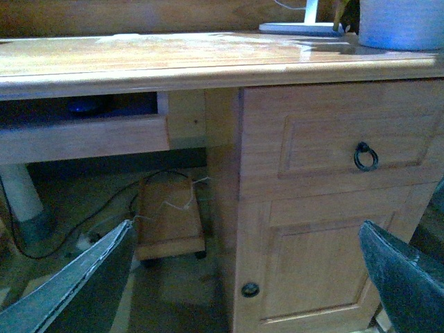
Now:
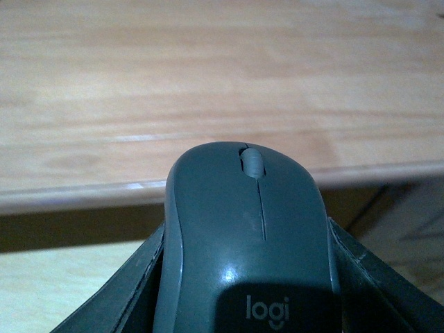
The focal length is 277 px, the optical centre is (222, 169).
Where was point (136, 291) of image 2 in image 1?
on the gripper
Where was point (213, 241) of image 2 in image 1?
out of view
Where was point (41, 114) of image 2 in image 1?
out of view
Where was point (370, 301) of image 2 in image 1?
on the gripper
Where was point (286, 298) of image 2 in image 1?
out of view
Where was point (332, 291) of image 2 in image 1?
on the gripper
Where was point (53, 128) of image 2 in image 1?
out of view
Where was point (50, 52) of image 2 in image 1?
out of view
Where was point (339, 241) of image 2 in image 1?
on the gripper
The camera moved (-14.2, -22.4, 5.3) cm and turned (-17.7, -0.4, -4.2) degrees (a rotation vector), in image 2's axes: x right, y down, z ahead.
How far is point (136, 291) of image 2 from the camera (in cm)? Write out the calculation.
Match in image 1: it moves with the camera, so can't triangulate
Depth ≈ 6.6 cm
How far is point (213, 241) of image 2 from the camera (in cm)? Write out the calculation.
Match in image 1: out of view, so can't triangulate
Depth ≈ 7.4 cm
